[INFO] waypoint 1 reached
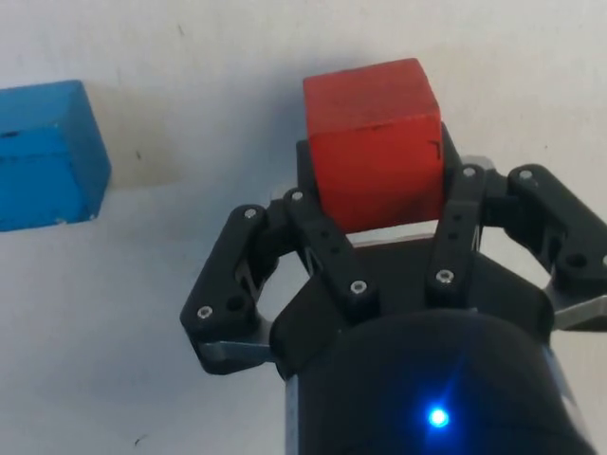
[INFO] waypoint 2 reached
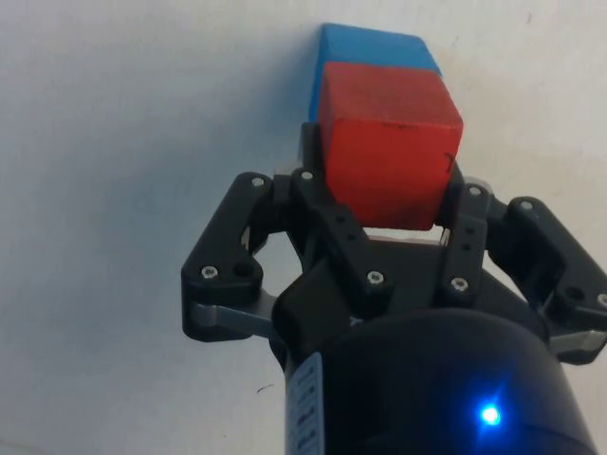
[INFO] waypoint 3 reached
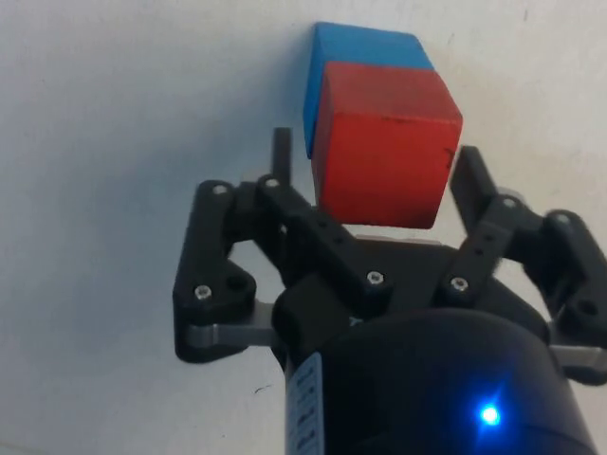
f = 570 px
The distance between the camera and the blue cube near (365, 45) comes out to 26.3 centimeters.
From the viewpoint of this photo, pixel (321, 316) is 13.7 centimeters away.
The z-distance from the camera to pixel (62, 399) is 45.1 centimeters.
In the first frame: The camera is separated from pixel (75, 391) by 40.6 centimeters.
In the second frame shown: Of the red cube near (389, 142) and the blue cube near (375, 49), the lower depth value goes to the red cube.
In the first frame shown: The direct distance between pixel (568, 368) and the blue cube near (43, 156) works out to 39.2 centimeters.
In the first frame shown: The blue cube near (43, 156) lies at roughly 24.3 centimeters from the camera.
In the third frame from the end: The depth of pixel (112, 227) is 32.9 centimeters.
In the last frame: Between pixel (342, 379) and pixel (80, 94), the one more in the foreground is pixel (342, 379).
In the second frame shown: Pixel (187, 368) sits 43.6 centimeters from the camera.
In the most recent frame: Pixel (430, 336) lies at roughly 11.5 centimeters from the camera.
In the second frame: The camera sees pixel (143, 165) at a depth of 33.2 centimeters.
